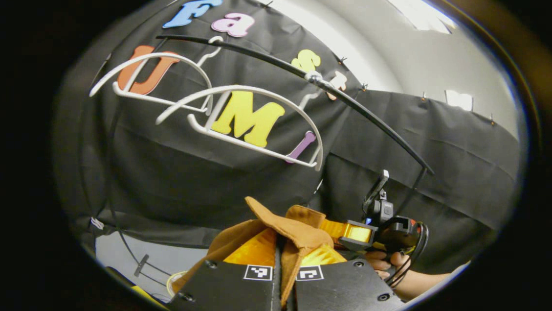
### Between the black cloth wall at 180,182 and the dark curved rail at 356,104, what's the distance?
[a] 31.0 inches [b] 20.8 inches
a

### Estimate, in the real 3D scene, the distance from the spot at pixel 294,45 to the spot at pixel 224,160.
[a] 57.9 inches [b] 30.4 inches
b

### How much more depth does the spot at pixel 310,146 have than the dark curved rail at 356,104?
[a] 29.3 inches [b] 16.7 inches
a

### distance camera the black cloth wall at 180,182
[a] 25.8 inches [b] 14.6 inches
a

